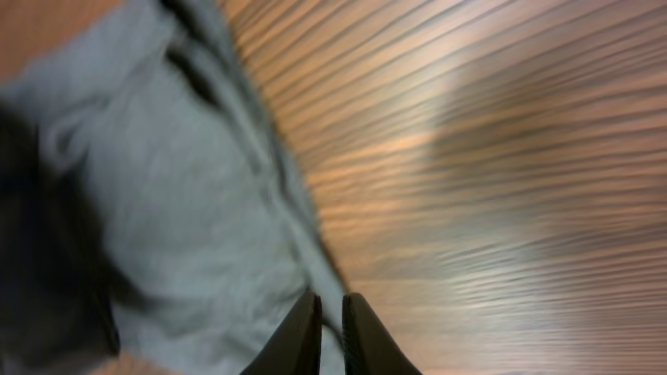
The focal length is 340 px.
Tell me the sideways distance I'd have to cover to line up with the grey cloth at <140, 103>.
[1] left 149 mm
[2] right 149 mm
1

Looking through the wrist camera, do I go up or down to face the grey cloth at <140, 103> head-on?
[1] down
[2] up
2

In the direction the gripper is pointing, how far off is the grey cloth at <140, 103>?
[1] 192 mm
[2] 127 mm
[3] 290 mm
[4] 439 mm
1

